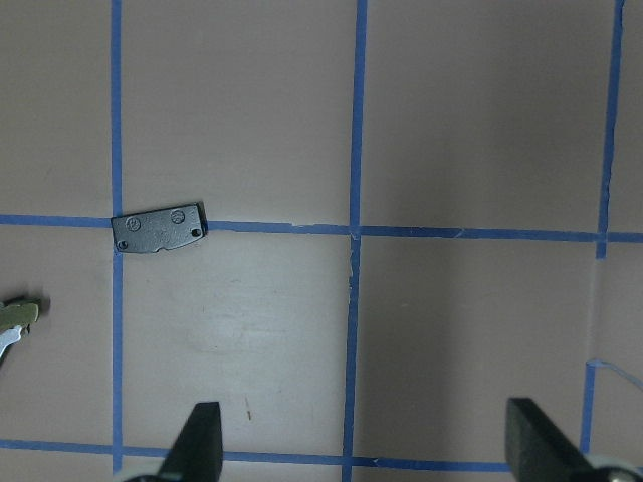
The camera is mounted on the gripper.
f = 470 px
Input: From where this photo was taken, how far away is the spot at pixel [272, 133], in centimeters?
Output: 45.9 cm
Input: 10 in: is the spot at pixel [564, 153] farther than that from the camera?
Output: Yes
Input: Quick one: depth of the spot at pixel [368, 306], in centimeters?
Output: 47.0 cm
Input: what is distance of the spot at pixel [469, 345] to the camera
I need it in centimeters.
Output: 47.0 cm
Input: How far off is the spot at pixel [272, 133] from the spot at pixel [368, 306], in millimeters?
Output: 198 mm
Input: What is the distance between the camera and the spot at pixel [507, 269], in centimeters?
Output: 46.3 cm
